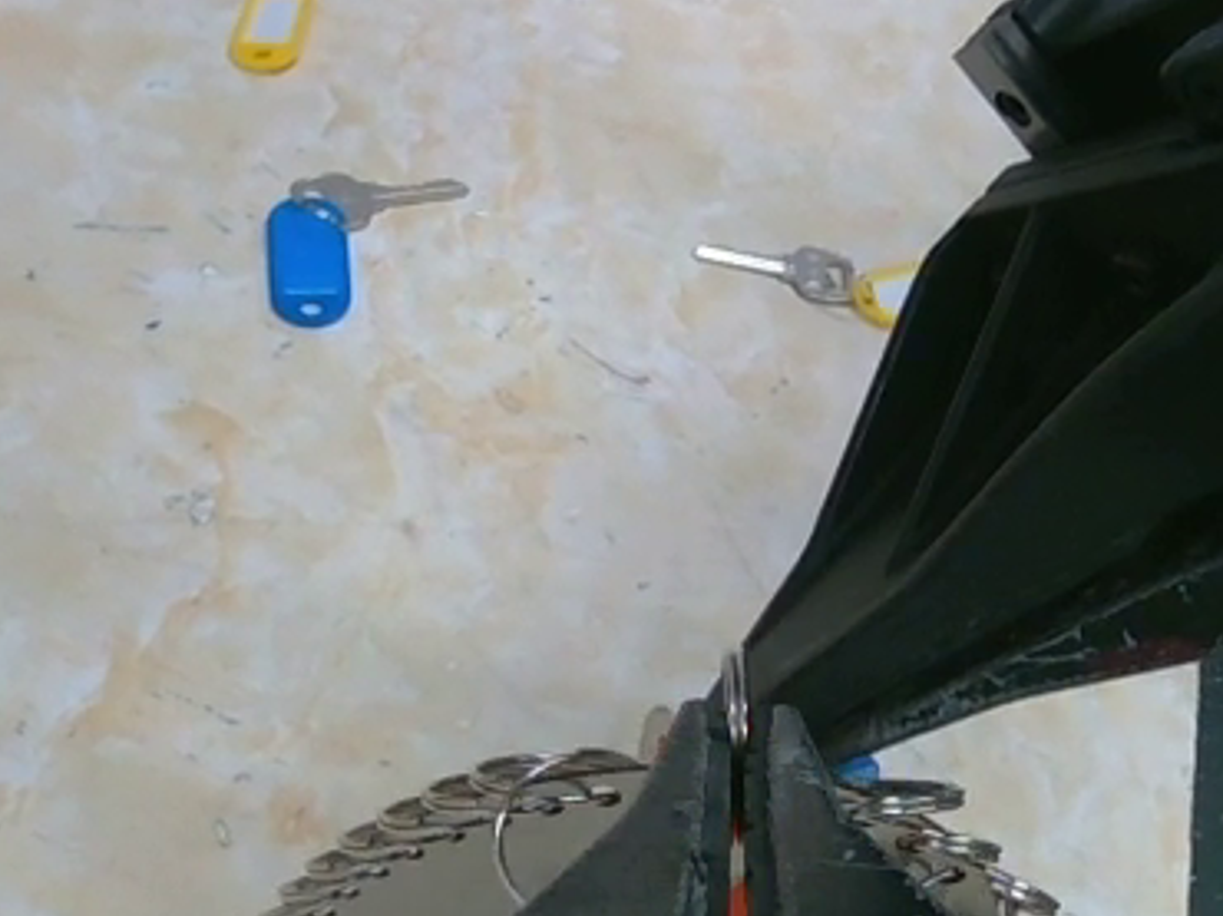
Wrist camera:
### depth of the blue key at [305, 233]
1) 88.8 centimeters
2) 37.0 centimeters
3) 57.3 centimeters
2

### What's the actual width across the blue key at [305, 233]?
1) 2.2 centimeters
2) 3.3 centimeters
1

